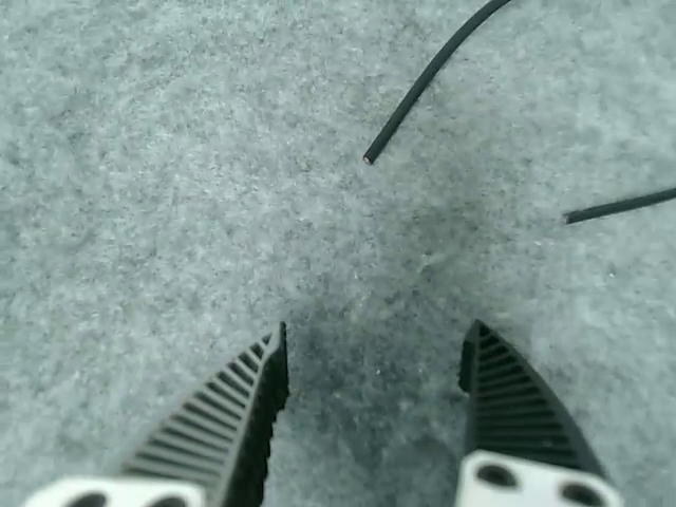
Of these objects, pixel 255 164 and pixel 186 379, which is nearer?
pixel 186 379

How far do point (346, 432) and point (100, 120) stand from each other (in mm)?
140

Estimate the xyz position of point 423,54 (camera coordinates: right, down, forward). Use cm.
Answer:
(3.4, -7.8, 18.6)

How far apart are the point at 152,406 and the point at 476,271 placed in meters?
0.112

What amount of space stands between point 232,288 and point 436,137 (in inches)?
3.59

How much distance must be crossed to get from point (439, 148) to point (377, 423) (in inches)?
3.85

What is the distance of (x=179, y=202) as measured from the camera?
0.546 ft

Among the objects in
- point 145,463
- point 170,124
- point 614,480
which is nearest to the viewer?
point 145,463

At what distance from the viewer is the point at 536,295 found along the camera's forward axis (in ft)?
0.518

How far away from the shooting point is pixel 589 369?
151mm

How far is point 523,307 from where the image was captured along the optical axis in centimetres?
15.6

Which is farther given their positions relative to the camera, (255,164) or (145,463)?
(255,164)

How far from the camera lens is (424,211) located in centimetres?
16.7

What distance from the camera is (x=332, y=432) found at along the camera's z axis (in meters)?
0.144

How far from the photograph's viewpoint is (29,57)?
0.184 meters

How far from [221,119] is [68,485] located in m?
0.134

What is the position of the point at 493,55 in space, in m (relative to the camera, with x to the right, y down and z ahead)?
(0.061, -0.077, 0.185)

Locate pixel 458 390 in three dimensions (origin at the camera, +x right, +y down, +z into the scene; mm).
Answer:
(38, 42, 148)

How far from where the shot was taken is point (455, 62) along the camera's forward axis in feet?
0.605

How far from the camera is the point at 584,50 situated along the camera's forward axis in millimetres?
186

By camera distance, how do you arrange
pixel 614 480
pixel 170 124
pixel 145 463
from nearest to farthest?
1. pixel 145 463
2. pixel 614 480
3. pixel 170 124

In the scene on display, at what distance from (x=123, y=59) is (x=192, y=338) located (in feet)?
0.368

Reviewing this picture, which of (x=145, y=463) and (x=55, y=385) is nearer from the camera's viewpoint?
(x=145, y=463)
